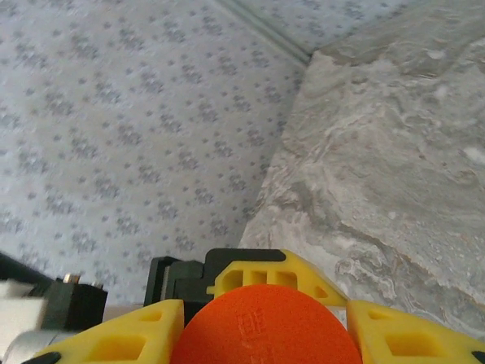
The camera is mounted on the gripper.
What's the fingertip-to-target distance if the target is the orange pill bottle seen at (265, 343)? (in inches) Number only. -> 0.6
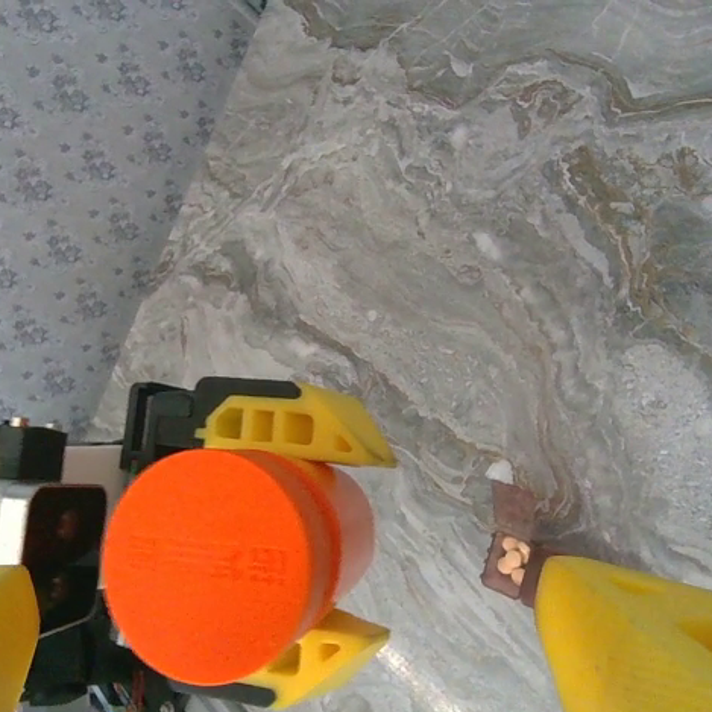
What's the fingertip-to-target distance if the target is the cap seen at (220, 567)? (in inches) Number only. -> 1.4
